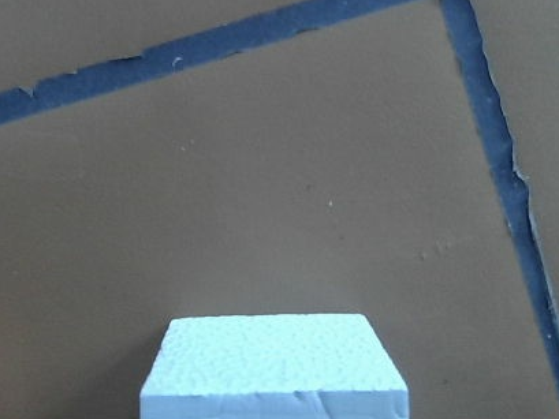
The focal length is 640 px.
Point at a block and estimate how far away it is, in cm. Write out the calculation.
Position in the image: (274, 396)
Endpoints: (140, 395), (409, 395)
Size in the image = 409 - 140 = 269 px
Real size ≈ 5.8 cm
Distance from the camera = focal length * real size / size in the image = 640 * 5.8 / 269 = 13.8 cm
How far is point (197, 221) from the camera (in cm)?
19.6
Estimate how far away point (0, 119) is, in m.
0.20
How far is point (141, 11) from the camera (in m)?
0.20
